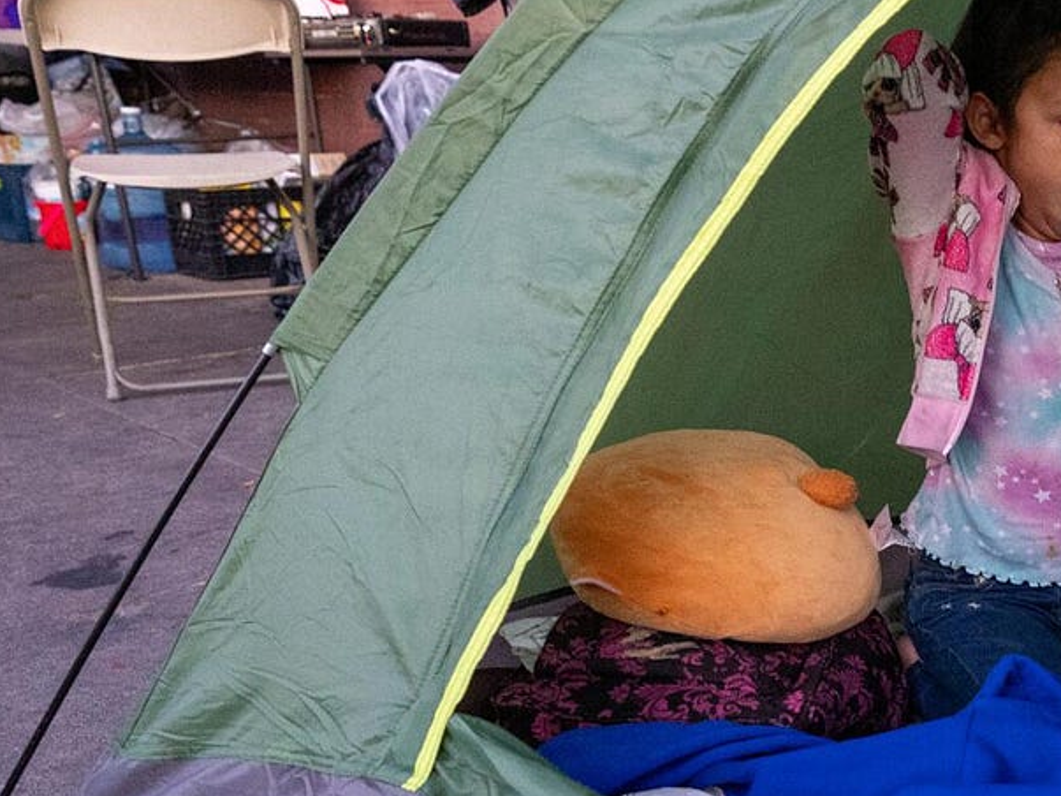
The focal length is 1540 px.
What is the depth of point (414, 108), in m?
3.836
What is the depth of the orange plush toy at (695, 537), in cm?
183.0
